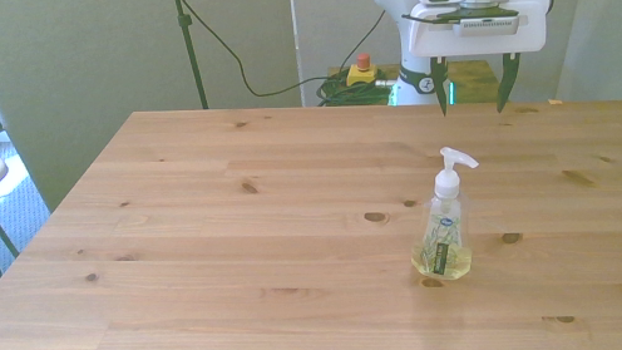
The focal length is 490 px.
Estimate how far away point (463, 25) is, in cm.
70.2
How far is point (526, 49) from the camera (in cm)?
71.3
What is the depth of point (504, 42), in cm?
70.8
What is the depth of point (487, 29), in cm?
70.1
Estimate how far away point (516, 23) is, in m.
0.698
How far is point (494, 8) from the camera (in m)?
0.684
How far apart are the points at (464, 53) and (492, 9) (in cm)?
7.2
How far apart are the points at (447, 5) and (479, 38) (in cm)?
6.9
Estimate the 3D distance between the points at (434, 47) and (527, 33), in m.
0.131
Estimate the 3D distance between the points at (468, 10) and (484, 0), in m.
0.030
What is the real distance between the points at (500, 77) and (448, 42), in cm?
10.4
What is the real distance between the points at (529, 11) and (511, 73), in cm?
9.3
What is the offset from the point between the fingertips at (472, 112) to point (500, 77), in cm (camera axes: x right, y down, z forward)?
3.6, -5.1, -3.1
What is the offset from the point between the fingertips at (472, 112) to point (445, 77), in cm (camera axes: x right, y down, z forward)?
-4.8, -5.0, -3.6
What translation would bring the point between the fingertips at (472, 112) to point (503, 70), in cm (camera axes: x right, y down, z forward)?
3.6, -5.9, -4.3
